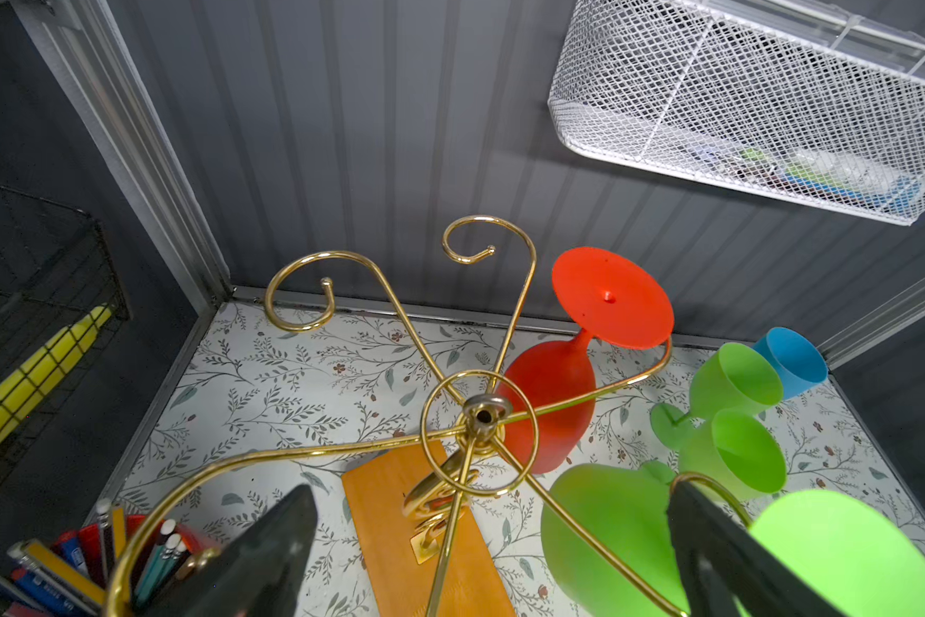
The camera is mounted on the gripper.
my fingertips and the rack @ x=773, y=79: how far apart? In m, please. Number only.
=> 0.426
